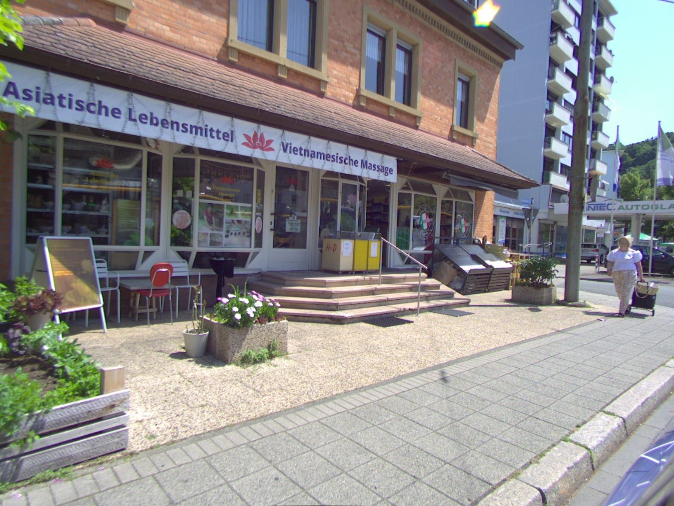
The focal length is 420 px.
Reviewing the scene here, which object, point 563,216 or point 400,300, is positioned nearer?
point 400,300

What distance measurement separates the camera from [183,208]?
6.86m

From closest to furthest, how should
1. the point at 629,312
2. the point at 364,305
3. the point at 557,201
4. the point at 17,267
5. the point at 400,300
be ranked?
the point at 17,267 < the point at 364,305 < the point at 400,300 < the point at 629,312 < the point at 557,201

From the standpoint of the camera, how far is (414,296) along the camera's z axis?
826 cm

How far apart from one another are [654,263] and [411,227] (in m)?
17.6

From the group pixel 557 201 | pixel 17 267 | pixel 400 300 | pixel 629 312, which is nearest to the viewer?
pixel 17 267

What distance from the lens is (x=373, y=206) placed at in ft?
46.8

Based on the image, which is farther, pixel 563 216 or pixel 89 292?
pixel 563 216

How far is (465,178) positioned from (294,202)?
438 centimetres

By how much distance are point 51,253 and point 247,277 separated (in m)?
3.56

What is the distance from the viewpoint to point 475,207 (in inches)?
534

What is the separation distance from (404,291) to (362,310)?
1.79 meters

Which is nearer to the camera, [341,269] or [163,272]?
[163,272]

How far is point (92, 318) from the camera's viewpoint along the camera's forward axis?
5695mm

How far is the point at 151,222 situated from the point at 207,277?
129cm

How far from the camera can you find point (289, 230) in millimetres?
8630

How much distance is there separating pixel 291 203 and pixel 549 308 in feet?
20.0

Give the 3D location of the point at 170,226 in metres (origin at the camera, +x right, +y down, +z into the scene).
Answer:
(-2.77, -0.43, 6.83)

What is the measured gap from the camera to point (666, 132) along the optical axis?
21193mm

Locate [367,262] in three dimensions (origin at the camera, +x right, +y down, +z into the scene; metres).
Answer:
(0.64, 0.21, 9.00)

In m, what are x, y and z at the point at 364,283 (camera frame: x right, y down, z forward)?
(0.53, 0.57, 8.06)

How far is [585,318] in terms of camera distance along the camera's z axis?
8.15 m

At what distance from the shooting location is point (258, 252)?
25.9 ft
